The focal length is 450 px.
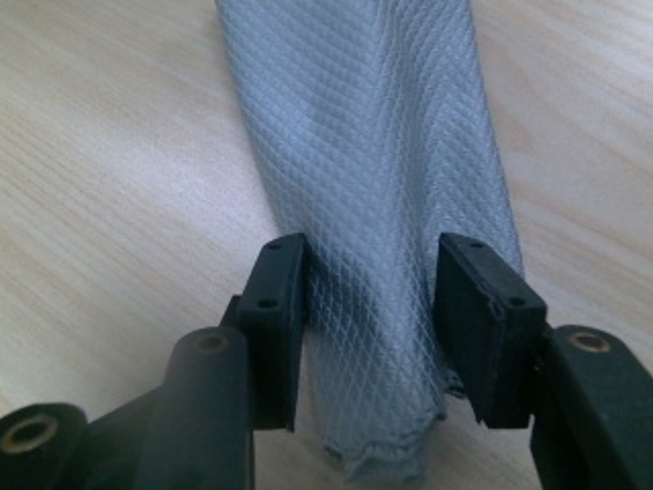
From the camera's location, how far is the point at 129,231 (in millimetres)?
119

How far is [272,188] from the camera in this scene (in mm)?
109

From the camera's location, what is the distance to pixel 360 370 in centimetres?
8.6

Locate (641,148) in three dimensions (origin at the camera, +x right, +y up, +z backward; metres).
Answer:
(0.093, 0.029, -0.128)

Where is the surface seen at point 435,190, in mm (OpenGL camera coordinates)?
(25, 12, -100)

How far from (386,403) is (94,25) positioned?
0.461 feet

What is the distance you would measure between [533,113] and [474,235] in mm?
58

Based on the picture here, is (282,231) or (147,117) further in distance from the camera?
(147,117)

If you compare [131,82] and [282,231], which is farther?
[131,82]

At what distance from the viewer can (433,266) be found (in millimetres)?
95

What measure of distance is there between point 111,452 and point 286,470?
2.19 inches

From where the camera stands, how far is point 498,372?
2.77 inches

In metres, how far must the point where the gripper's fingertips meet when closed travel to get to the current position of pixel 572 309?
0.055

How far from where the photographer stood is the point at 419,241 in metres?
0.095

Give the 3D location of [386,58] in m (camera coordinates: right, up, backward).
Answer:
(0.014, 0.042, -0.099)

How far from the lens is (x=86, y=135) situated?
12.7 cm

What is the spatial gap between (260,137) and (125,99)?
5.5 centimetres

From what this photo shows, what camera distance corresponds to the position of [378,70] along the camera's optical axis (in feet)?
0.322

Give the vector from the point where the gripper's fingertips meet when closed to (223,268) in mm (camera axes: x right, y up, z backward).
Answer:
(-37, 0, -4)

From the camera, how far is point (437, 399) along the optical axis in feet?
0.283

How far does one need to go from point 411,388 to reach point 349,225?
34 mm

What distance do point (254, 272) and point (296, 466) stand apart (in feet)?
0.170

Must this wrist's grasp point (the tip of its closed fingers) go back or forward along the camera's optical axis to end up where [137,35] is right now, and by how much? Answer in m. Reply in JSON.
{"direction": "forward", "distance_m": 0.025}

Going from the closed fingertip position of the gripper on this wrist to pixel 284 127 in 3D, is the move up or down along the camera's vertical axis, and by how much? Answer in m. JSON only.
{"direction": "up", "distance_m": 0.033}

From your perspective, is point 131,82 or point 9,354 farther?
point 131,82
